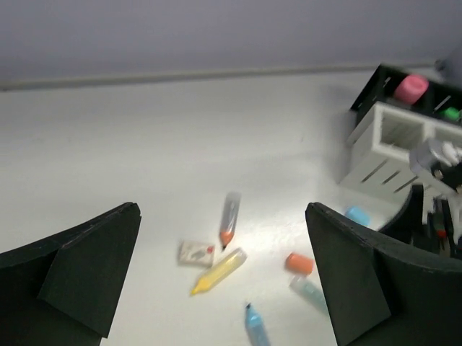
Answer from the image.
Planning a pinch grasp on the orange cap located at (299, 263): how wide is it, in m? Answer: 0.028 m.
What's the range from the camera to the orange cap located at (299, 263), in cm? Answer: 45.3 cm.
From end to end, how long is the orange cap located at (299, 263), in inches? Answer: 1.7 in.
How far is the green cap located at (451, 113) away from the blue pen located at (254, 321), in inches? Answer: 19.8 in.
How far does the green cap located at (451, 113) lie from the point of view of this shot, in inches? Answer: 20.1 in.
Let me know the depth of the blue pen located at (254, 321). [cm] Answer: 41.0 cm.
